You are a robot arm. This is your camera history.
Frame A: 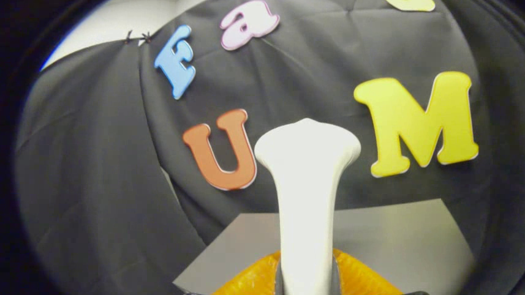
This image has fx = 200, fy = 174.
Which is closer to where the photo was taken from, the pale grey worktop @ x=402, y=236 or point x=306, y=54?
the pale grey worktop @ x=402, y=236
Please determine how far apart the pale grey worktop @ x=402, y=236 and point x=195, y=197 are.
72.9 centimetres
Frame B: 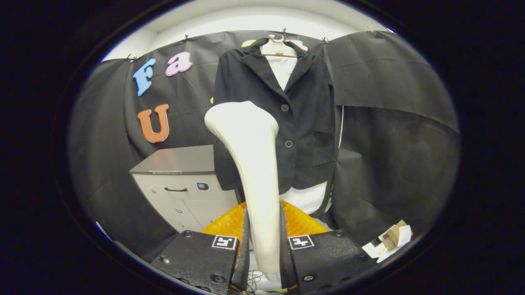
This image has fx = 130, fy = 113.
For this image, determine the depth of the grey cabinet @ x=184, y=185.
42.2 centimetres
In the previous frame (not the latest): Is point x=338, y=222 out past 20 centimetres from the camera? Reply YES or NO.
YES
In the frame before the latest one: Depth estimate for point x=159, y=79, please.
74.7 centimetres
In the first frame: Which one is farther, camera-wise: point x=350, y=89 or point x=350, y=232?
point x=350, y=89
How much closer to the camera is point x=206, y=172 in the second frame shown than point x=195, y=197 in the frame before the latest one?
33.6 centimetres
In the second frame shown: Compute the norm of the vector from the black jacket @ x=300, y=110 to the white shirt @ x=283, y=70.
17.5 centimetres
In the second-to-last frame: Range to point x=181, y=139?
75.3 centimetres
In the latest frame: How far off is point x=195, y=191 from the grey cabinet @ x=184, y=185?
5.0 centimetres
